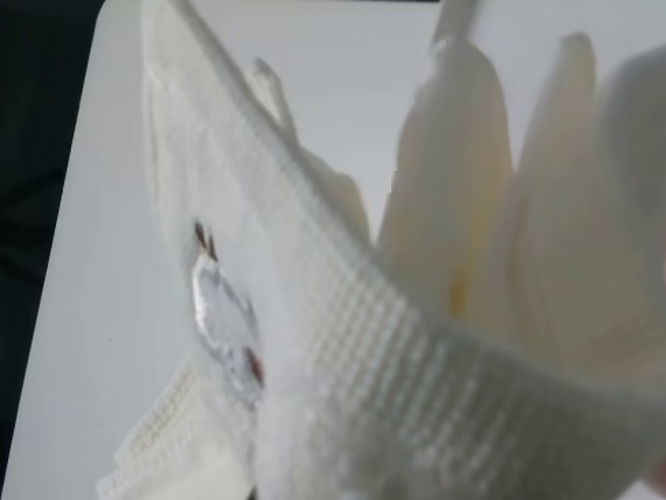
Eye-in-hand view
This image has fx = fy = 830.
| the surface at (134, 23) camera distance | 544 mm |
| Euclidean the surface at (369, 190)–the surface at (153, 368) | 208 mm |
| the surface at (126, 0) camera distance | 552 mm |
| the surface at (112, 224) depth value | 558 mm |
